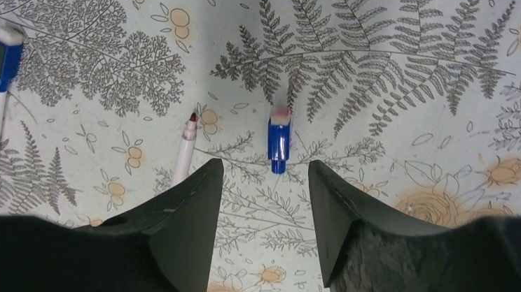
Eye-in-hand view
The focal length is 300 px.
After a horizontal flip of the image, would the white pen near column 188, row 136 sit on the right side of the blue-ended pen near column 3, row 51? No
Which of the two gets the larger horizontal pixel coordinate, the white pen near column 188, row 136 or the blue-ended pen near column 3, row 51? The white pen
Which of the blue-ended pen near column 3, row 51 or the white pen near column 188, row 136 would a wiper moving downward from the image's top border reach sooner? The blue-ended pen
